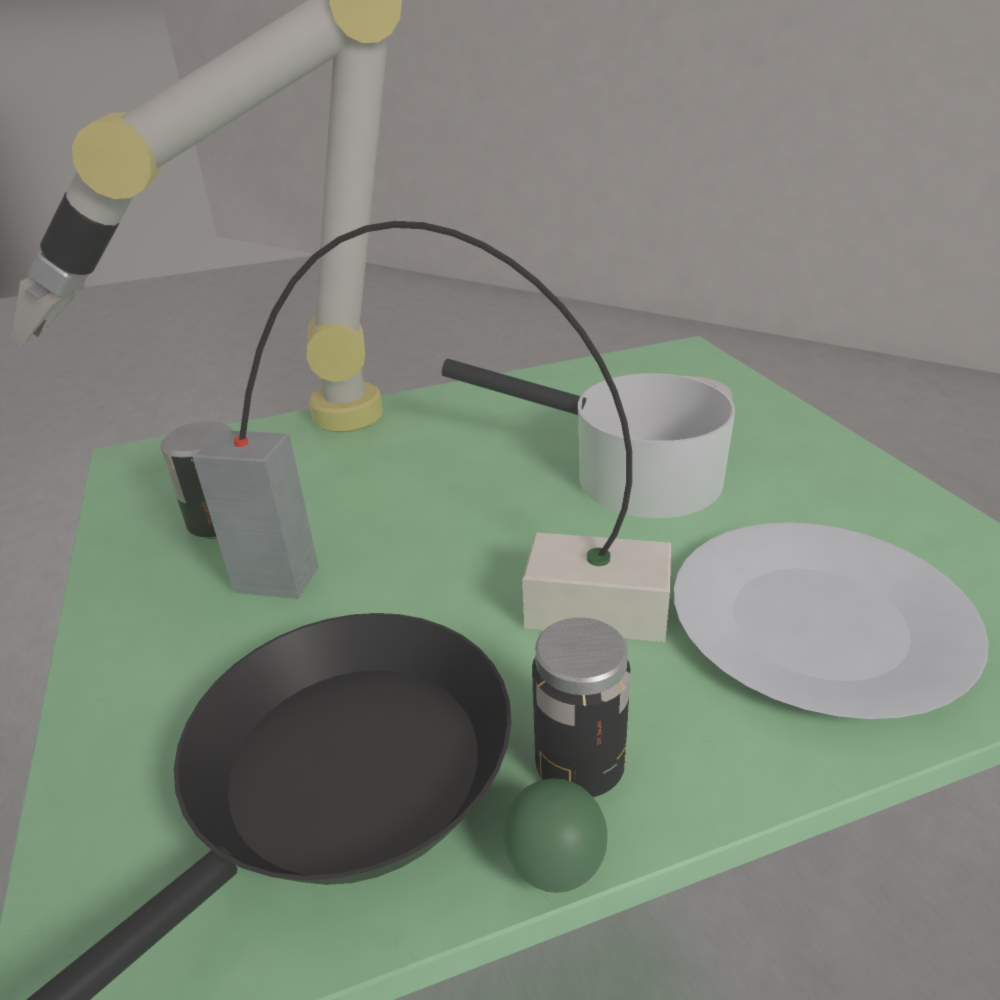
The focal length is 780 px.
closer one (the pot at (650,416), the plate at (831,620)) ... plate
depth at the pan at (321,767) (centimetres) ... 58
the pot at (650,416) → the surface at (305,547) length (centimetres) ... 45
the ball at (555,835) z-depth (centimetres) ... 47
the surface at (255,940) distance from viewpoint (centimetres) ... 48
